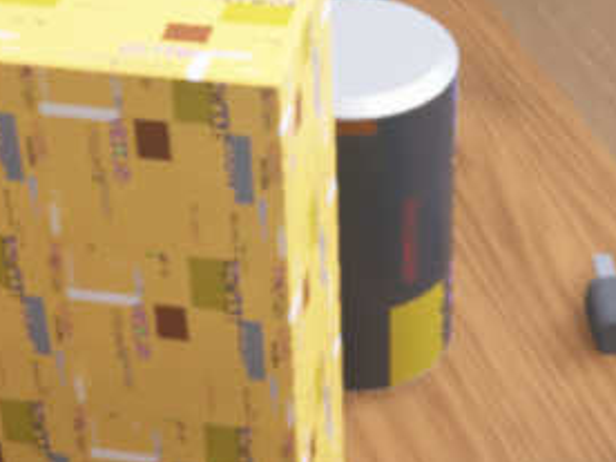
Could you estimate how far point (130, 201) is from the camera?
1.461ft

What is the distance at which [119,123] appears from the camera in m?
0.430

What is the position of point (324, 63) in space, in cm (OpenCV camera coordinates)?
(0.4, -4.4, 46.9)

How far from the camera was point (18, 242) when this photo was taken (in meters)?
0.462

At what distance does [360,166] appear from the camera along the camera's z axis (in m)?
0.541

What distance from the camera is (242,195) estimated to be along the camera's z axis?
0.437m

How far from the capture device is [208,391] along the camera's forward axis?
0.482 m

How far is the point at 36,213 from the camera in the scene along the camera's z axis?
1.490 ft

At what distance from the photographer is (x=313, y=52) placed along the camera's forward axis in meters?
0.451

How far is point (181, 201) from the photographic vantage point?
1.450 ft
